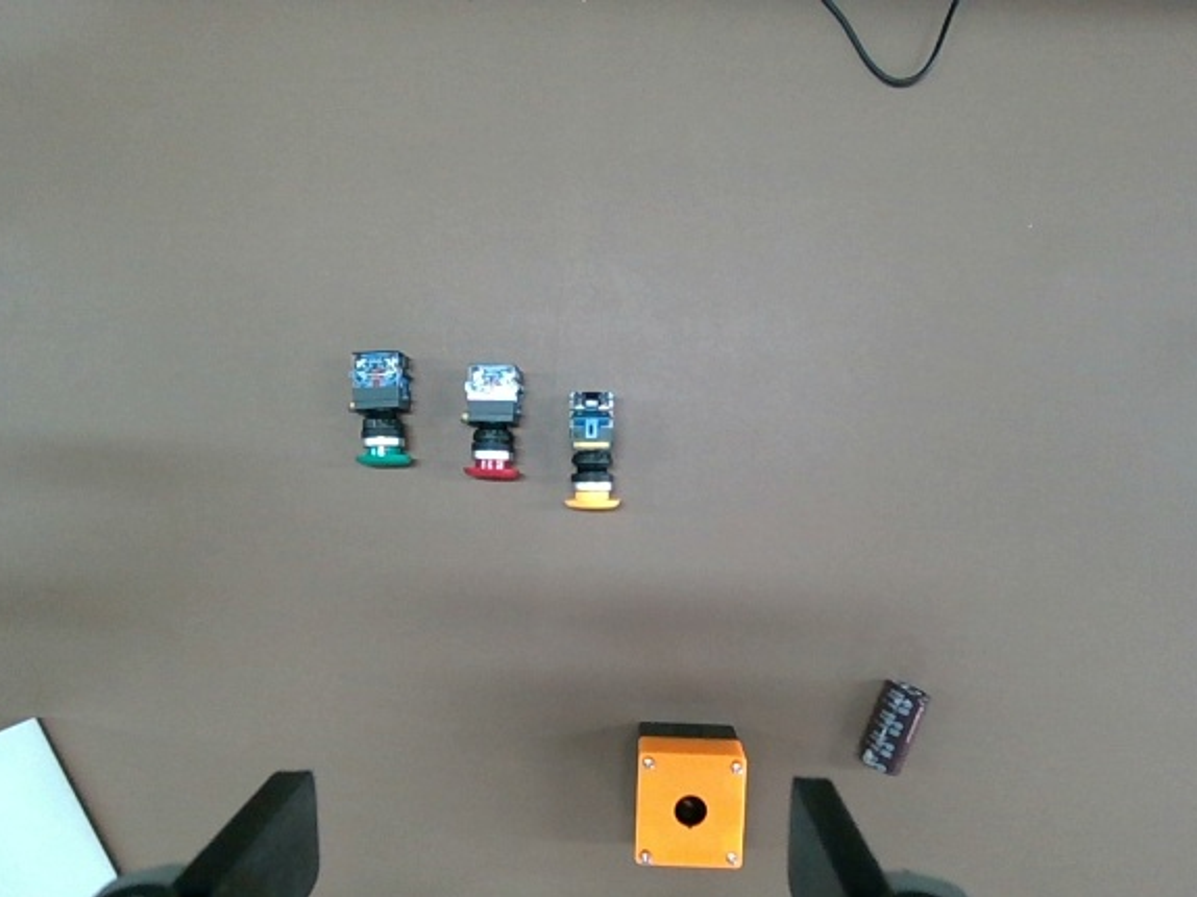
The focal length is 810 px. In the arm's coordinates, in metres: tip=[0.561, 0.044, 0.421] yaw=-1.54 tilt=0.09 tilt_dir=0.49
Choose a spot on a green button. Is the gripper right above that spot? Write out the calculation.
Green button: pixel (382, 407)
Where the gripper would land: (616, 563)
Gap right in the picture ≈ -0.159 m
Gap up in the picture ≈ 0.113 m
Picture right, in the arm's axes = (cos(yaw), sin(yaw)) = (cos(-1.54), sin(-1.54)) = (0.031, -1.000)
Picture up, in the arm's axes = (-sin(yaw), cos(yaw)) = (1.000, 0.031)
Move = gap right × picture right + gap up × picture up = -0.159 × (0.031, -1.000) + 0.113 × (1.000, 0.031) = (0.108, 0.163) m
Goal = tip + move = (0.561, 0.044) + (0.108, 0.163) = (0.669, 0.207) m
Length of the move = √(0.108² + 0.163²) = 0.196 m
Lined up (within 0.02 m)? 0.196 ≥ 0.02, so no
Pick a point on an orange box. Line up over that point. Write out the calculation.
Orange box: pixel (691, 795)
Where the gripper would land: (616, 563)
Gap right in the picture ≈ 0.050 m
Gap up in the picture ≈ -0.150 m
Picture right, in the arm's axes = (cos(yaw), sin(yaw)) = (cos(-1.54), sin(-1.54)) = (0.031, -1.000)
Picture up, in the arm's axes = (-sin(yaw), cos(yaw)) = (1.000, 0.031)
Move = gap right × picture right + gap up × picture up = 0.050 × (0.031, -1.000) + (-0.150) × (1.000, 0.031) = (-0.148, -0.055) m
Goal = tip + move = (0.561, 0.044) + (-0.148, -0.055) = (0.413, -0.011) m
Length of the move = √((-0.148)² + (-0.055)²) = 0.158 m
Lined up already (within 0.02 m)? 0.158 ≥ 0.02, so no
